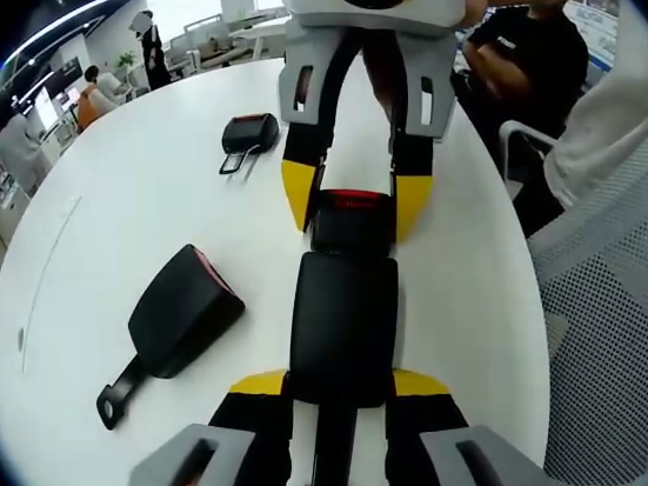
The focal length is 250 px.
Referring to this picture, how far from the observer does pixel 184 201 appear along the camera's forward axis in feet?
0.655

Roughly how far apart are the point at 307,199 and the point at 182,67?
409.8cm

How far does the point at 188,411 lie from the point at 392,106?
225mm

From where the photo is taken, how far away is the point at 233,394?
7.9cm

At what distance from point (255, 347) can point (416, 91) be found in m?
0.168

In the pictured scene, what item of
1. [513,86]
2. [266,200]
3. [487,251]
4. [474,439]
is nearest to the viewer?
[474,439]

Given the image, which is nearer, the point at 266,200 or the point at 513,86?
the point at 266,200

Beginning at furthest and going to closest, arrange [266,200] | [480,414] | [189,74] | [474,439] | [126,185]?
[189,74], [126,185], [266,200], [480,414], [474,439]

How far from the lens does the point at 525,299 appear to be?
13.2 centimetres

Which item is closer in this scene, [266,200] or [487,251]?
[487,251]

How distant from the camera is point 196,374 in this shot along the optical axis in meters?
0.119

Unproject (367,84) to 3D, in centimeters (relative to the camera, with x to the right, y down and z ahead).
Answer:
(6.5, -24.8, 32.7)

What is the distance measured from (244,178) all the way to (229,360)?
152 millimetres

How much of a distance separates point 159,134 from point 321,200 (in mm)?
317

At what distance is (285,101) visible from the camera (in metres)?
0.130

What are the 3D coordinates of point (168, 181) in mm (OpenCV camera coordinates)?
(-163, -65, 220)

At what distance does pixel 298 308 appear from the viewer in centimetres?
11.2

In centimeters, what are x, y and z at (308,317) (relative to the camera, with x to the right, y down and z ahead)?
(-0.7, 3.3, 10.8)

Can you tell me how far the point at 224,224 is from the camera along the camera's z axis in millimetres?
181

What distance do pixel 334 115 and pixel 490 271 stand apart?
15.0 cm

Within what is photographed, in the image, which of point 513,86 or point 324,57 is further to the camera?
point 513,86

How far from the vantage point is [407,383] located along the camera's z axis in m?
0.087

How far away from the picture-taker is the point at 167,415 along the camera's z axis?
0.102m
